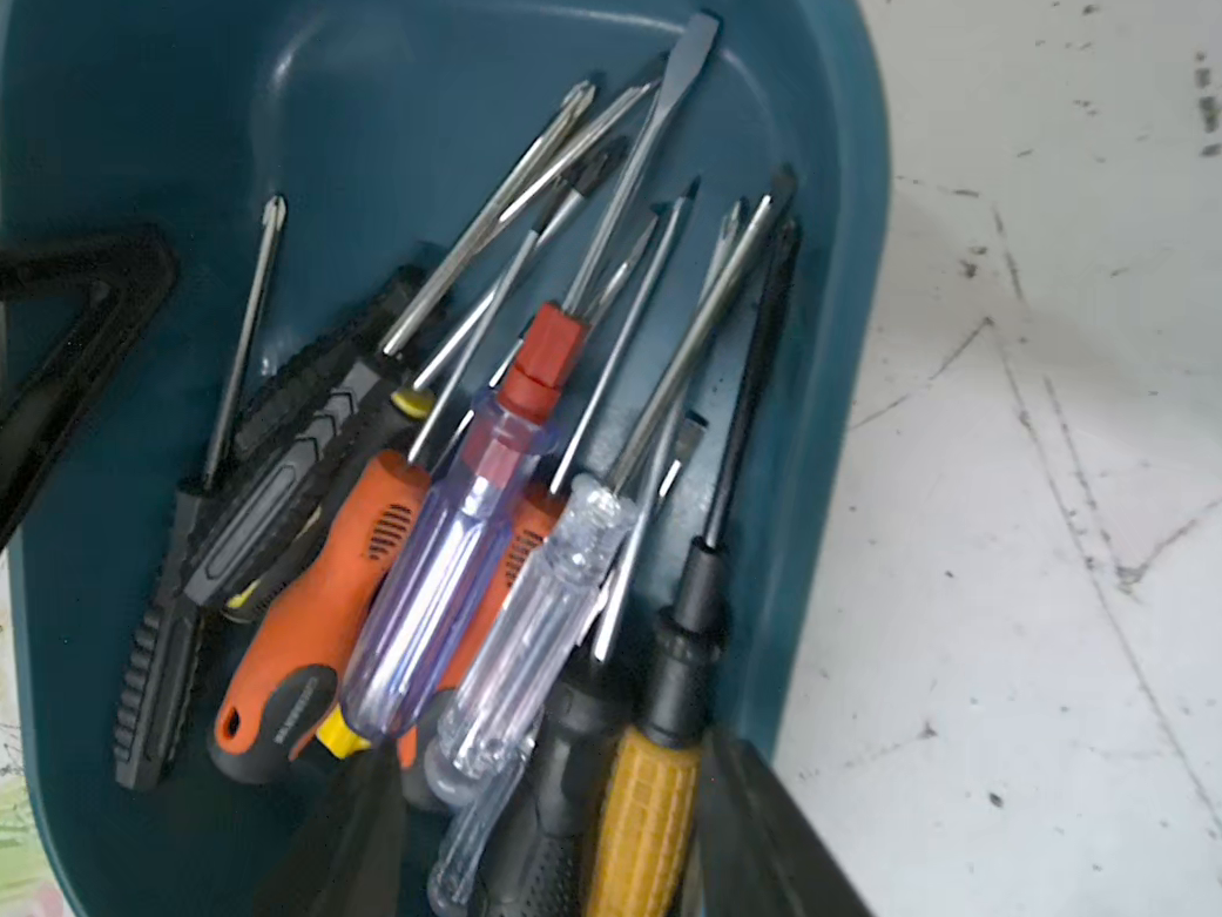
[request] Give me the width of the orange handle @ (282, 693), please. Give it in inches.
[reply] Looks like 0.8 in.
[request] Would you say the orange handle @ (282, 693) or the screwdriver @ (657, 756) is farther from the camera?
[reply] The orange handle is deeper.
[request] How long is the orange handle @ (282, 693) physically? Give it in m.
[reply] Probably 0.083 m.
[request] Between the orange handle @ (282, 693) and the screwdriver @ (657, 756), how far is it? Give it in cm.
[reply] Straight line: 9.1 cm.
